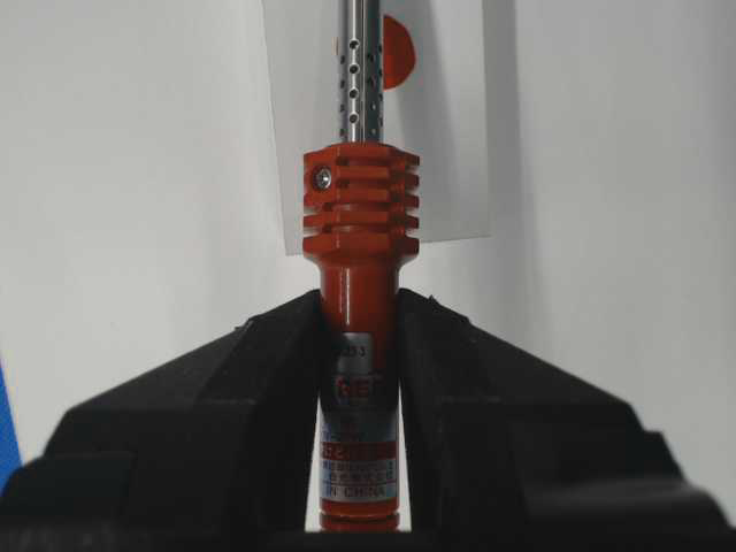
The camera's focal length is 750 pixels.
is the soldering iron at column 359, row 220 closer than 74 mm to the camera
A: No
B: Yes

A

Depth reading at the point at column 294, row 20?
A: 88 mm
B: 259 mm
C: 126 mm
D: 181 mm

D

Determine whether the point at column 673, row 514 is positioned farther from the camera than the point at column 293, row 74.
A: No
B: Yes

A

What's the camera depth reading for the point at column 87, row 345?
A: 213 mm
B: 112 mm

A

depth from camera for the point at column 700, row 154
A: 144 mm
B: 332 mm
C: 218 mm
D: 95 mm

C

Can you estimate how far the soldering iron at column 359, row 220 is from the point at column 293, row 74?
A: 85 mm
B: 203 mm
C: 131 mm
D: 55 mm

D

